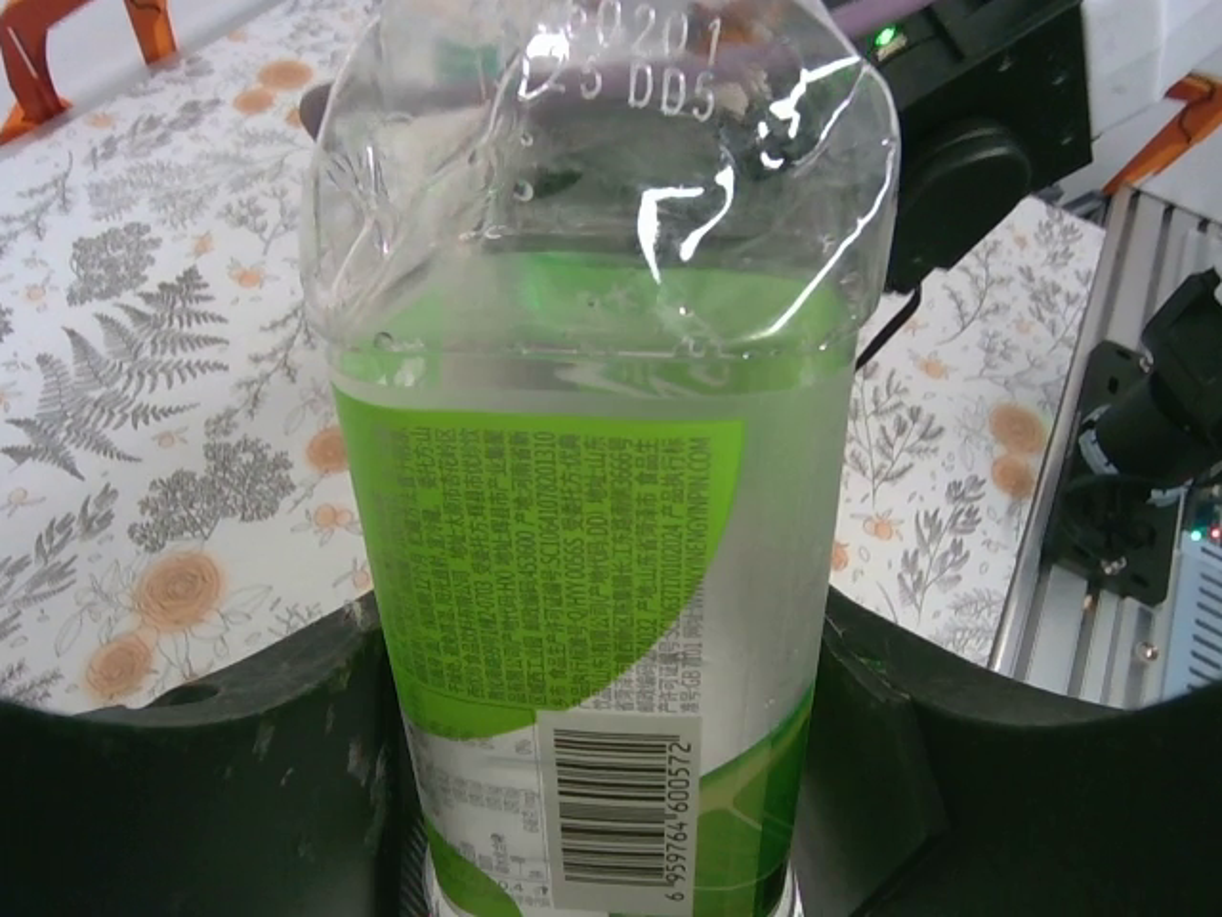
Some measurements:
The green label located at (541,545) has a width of 3.3 cm.
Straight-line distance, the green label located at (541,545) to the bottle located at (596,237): 2.8 cm.
